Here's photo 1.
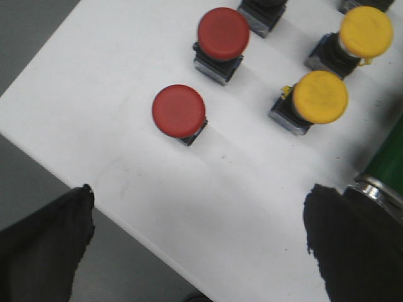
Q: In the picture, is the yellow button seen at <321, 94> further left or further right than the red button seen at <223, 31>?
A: right
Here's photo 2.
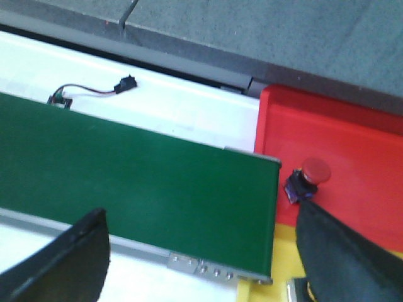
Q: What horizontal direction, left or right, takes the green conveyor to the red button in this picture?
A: right
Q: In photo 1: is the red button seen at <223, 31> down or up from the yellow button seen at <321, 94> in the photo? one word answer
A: up
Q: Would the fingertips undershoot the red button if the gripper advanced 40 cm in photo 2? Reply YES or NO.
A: NO
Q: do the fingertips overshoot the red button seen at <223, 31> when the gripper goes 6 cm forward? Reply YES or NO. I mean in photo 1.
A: NO
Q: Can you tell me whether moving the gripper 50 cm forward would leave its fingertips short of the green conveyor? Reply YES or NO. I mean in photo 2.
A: NO
